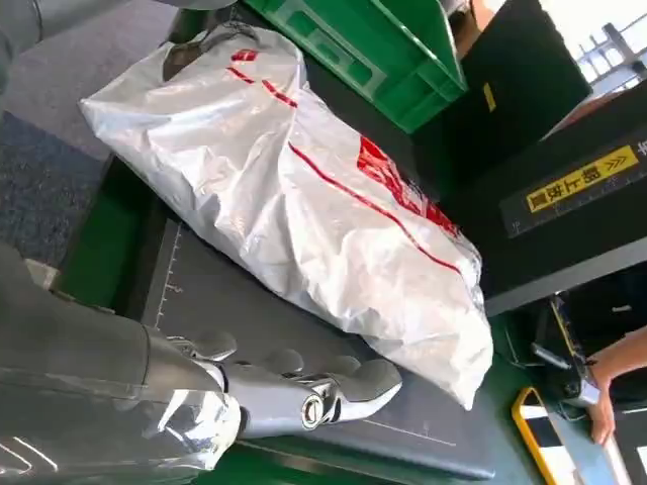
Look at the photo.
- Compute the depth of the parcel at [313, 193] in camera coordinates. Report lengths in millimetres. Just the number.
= 305
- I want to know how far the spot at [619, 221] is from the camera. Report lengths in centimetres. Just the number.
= 39.2
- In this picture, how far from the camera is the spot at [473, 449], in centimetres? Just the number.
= 42.1
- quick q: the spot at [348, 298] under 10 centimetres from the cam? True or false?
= false
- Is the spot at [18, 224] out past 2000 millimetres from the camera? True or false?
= false
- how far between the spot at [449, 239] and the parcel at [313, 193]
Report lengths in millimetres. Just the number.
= 136
